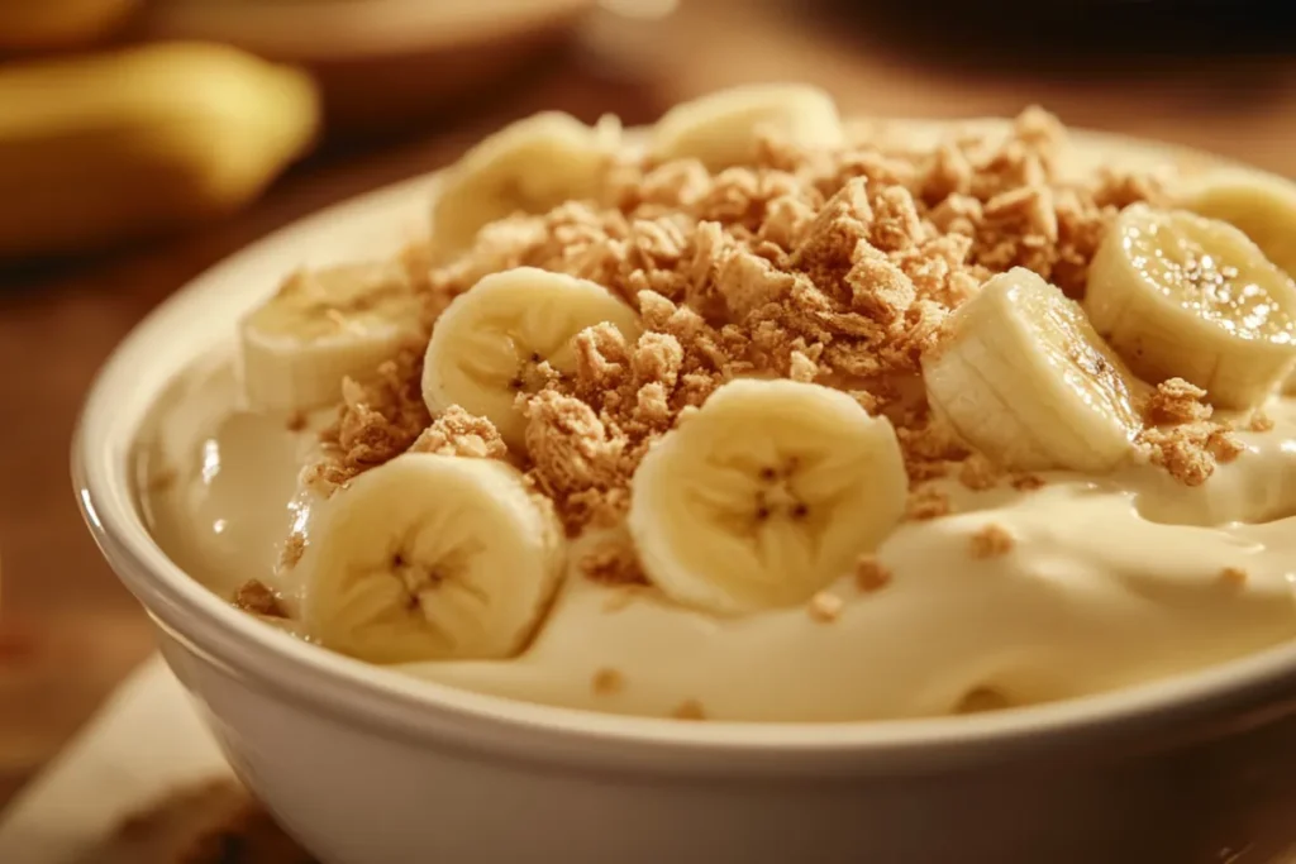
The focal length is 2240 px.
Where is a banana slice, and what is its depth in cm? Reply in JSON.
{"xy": [766, 496], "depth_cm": 24.4}
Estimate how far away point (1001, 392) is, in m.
0.250
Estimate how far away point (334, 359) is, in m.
0.286
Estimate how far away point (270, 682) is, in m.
0.234
